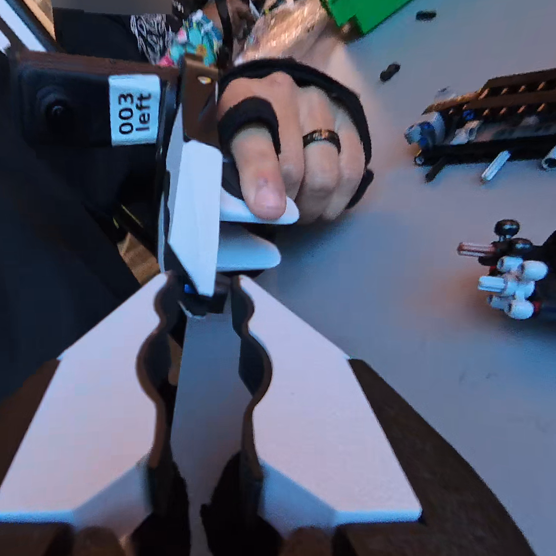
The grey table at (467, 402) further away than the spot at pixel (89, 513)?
yes
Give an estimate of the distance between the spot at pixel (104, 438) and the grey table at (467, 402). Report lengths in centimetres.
Straight line: 13.4 centimetres.
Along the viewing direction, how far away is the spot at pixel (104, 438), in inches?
Maybe 2.7 inches.
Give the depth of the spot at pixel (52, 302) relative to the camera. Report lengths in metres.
I'd say 0.283 metres.
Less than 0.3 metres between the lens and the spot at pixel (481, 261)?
yes
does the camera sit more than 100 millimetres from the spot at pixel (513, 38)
yes
